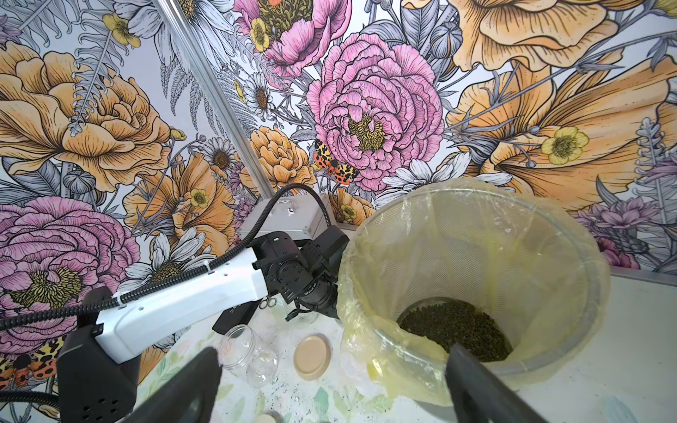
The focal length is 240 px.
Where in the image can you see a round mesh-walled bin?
[572,264]

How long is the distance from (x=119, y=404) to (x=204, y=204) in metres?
0.56

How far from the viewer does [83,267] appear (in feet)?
1.80

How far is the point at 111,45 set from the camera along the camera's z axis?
21.59 inches

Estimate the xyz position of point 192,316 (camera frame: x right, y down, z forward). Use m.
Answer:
(-0.175, 0.111, 0.296)

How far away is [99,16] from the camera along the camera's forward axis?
0.53m

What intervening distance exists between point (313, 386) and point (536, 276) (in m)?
0.43

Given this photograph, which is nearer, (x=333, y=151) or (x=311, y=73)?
(x=311, y=73)

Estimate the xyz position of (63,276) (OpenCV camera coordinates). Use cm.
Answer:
(-59.7, 11.3, 52.5)

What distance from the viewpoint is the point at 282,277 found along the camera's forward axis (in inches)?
13.16

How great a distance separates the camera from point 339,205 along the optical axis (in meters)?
0.83

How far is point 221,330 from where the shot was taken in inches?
25.25

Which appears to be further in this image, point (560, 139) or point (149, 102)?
point (149, 102)

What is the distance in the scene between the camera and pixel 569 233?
25.9 cm

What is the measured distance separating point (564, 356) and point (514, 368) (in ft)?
0.14

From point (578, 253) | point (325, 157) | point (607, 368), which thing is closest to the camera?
point (578, 253)

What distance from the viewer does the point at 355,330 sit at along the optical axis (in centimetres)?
27.1

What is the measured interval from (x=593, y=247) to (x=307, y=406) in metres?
0.50
